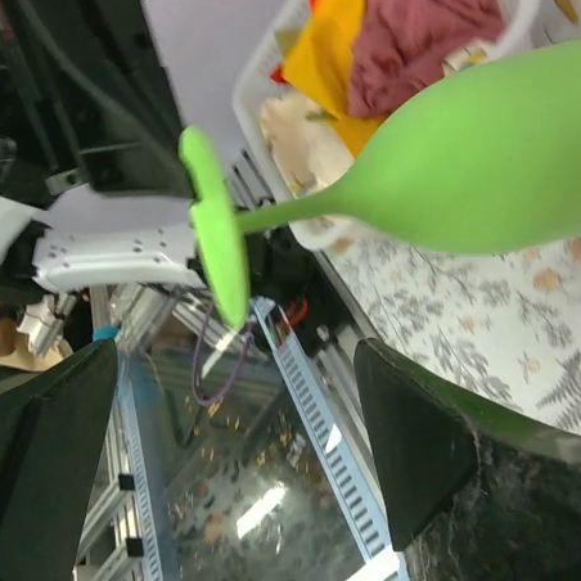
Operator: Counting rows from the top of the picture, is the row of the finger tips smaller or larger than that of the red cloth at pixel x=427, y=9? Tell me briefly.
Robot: The row number is larger for the finger tips.
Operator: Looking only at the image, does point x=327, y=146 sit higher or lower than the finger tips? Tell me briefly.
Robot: In the image, point x=327, y=146 appears higher than the finger tips.
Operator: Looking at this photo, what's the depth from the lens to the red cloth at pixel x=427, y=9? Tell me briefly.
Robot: Roughly 40.7 cm from the viewpoint.
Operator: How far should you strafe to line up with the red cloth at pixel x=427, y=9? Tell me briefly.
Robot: 15.4 cm right, roughly.
